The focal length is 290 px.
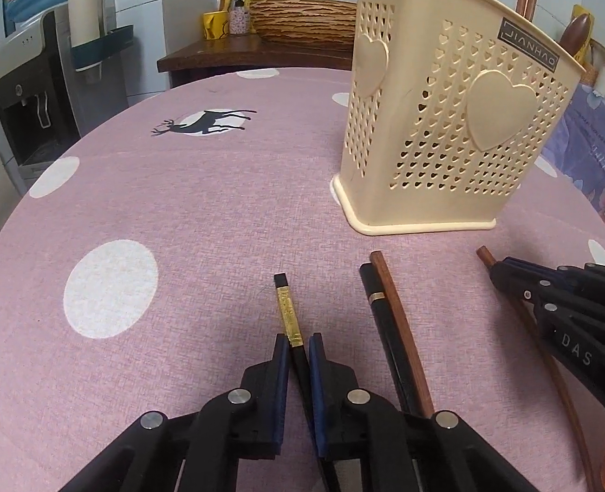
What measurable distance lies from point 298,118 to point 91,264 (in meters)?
0.24

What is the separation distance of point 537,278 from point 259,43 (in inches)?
31.91

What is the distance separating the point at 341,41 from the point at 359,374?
0.73m

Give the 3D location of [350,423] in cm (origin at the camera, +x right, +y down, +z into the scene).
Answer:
(1.3, 4.7, 6.5)

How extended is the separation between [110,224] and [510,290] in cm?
27.4

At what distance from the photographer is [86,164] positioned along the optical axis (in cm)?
22.3

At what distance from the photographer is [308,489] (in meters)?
0.09

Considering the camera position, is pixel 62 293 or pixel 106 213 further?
pixel 106 213

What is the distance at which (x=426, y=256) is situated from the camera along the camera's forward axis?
0.563 ft

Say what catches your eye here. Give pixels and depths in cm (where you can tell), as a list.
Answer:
- cream utensil holder (447,121): 12.0 cm
- water dispenser (34,98)
- round table (187,219): 17.8 cm
- gold band (288,311)
- brown chopstick (403,325): 13.4 cm
- wicker basket (303,19)

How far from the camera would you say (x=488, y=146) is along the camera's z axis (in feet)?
0.43

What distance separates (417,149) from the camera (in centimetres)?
13.3

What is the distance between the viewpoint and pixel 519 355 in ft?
0.42

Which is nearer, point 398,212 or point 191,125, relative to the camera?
point 398,212

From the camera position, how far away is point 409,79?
101 millimetres

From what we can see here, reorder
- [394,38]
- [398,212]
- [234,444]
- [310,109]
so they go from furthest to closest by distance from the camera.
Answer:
[310,109] > [398,212] > [394,38] > [234,444]

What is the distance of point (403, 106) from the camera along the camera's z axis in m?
0.11

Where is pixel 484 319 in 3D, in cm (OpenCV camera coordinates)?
(11.1, 4.2, 14.3)
